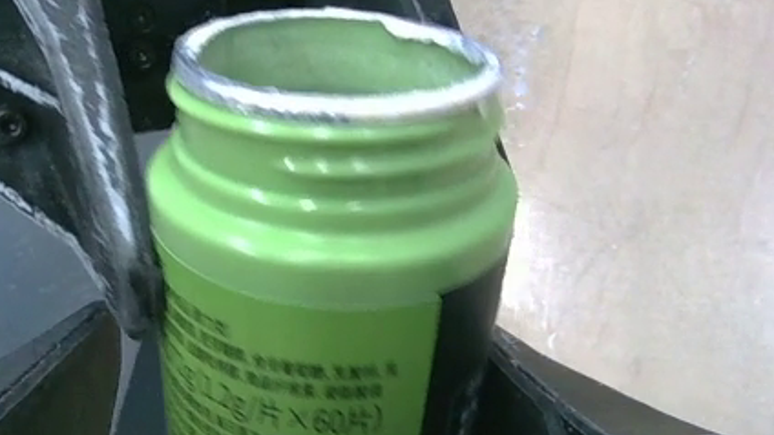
how far sideways is the green pill bottle at column 322, row 384 from the tool tip
[centimetres]
0.6 centimetres to the right
Report the depth value at the green pill bottle at column 322, row 384.
Options: 18.4 centimetres | 8.5 centimetres
8.5 centimetres
